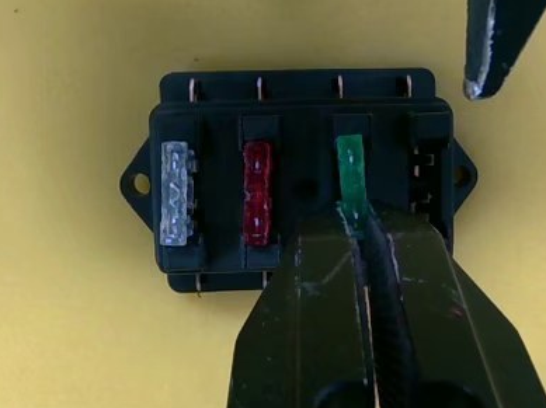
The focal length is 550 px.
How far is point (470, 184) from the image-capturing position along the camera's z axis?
4.94 inches

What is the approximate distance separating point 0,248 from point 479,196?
119mm

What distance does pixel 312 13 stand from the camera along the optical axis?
0.431 feet

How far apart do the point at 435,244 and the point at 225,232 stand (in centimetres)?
5.4

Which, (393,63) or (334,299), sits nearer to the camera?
(334,299)

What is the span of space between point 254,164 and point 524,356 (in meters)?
0.064

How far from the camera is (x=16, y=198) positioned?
13.6 cm

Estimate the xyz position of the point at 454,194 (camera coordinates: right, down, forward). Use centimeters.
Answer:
(4.2, -0.2, 12.5)

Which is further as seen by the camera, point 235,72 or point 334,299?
point 235,72

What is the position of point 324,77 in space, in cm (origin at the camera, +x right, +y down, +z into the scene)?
(1.2, -2.9, 12.6)

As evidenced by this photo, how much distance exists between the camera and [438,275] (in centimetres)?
6.9

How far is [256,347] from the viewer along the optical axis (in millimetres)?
64

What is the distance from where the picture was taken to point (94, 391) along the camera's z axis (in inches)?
5.54

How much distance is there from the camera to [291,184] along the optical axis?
0.116m

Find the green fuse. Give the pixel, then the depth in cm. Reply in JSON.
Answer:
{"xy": [347, 171], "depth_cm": 10.6}

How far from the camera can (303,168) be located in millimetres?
115

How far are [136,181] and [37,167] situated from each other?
0.025 m

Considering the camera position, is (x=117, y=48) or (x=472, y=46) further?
(x=117, y=48)
